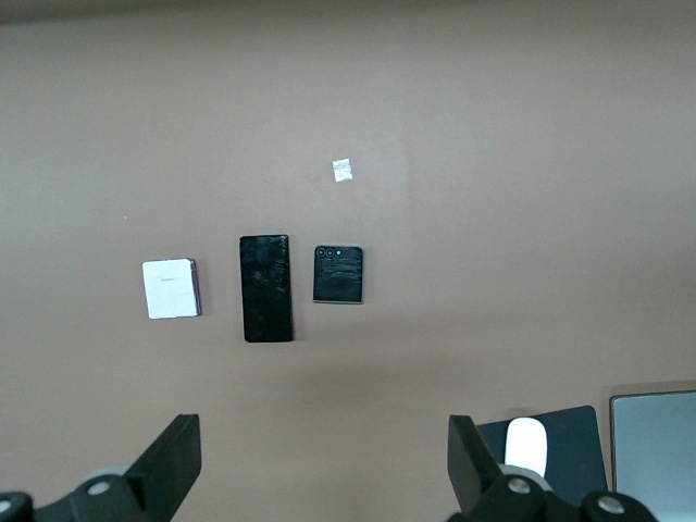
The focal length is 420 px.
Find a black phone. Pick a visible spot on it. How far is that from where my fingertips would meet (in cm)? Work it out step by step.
Where the fingertips would meet: at (324, 425), depth ≈ 16.4 cm
Black phone: at (264, 255), depth ≈ 61.2 cm
Forward = object depth - fingertip depth = 61.2 - 16.4 = 44.8 cm
Right of the fingertips ≈ -11.5 cm
Down from the fingertips ≈ -7.8 cm
Straight-line distance = √(forward² + right² + down²) = √(44.8² + (-11.5)² + (-7.8)²) = 46.9 cm
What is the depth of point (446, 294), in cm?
61.6
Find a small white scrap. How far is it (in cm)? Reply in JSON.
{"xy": [342, 165], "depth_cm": 60.4}
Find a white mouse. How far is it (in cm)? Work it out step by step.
Pixel: (525, 445)
Opposite edges: (506, 444), (546, 447)
Apparent size = √((546 - 506)² + (447 - 444)²) = 40 px
Physical size ≈ 5.9 cm
Depth = focal length · physical size / apparent size = 420 · 5.9 / 40 = 62.0 cm
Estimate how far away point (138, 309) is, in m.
0.64
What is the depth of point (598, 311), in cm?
60.9
